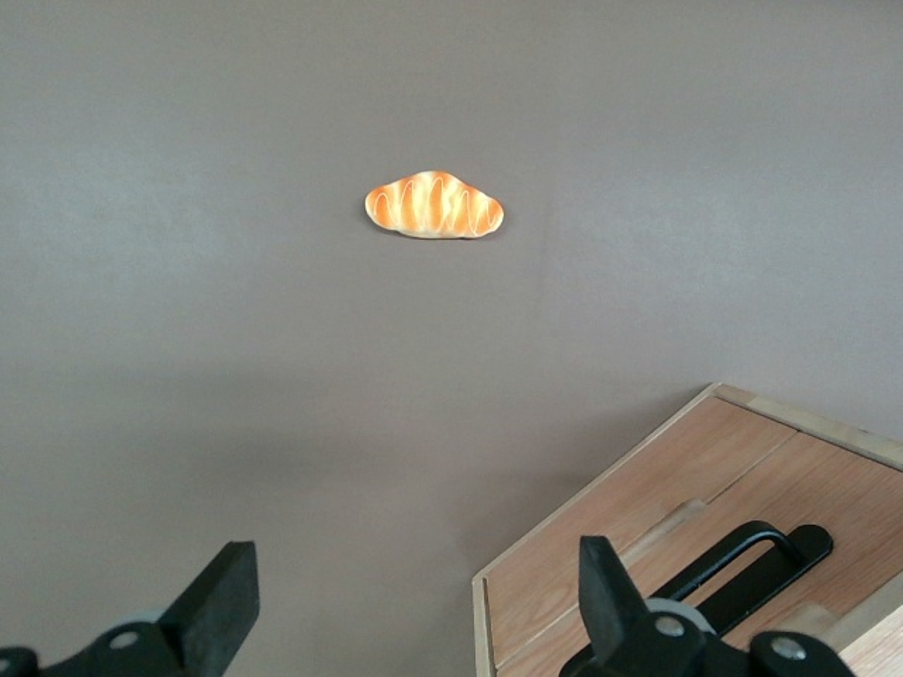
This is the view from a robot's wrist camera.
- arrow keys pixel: Not in frame.
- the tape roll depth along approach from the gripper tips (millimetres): Tape roll not visible.
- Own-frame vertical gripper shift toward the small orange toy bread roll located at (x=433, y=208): up
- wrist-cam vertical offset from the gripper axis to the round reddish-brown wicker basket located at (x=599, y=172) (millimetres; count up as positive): Not in frame.
